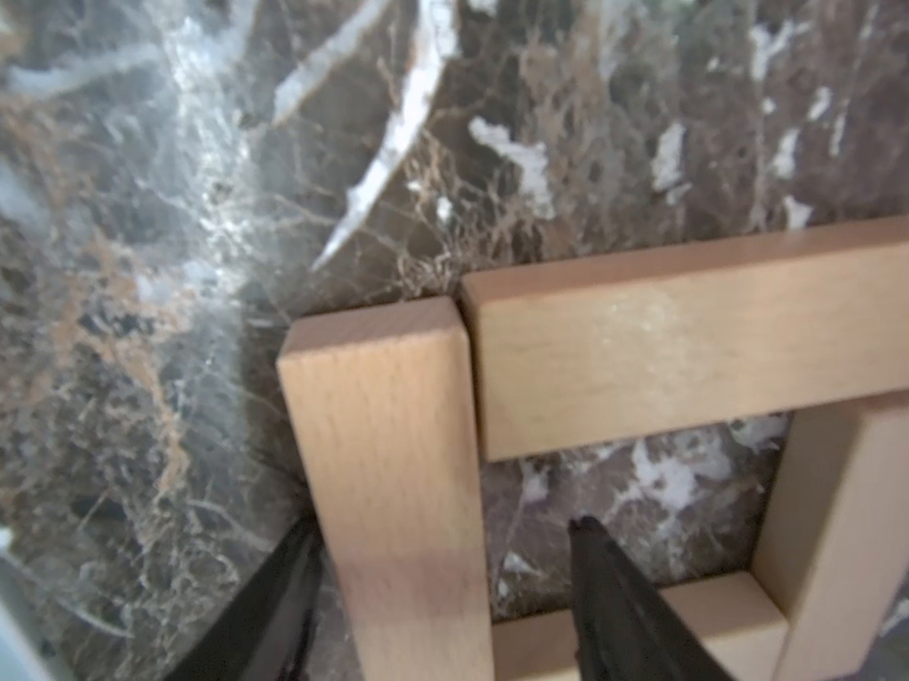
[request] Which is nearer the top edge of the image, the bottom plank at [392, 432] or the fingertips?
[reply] The bottom plank at [392, 432].
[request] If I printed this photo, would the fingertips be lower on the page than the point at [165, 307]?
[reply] Yes.
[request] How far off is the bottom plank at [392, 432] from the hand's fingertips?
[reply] 3.9 cm.
